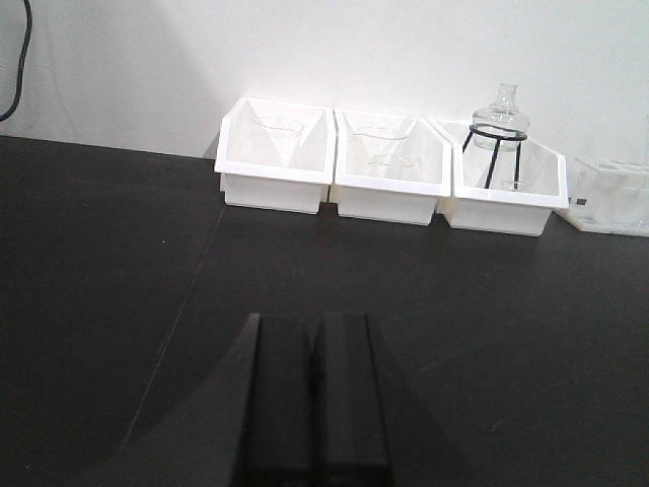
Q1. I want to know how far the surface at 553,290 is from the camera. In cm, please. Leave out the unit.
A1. 57

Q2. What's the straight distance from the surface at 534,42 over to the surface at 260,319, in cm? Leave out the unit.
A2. 84

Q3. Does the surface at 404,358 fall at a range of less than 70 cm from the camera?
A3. Yes

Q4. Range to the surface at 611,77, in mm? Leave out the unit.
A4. 824

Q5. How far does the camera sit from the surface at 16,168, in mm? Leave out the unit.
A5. 725

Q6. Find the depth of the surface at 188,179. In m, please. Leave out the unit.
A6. 0.77

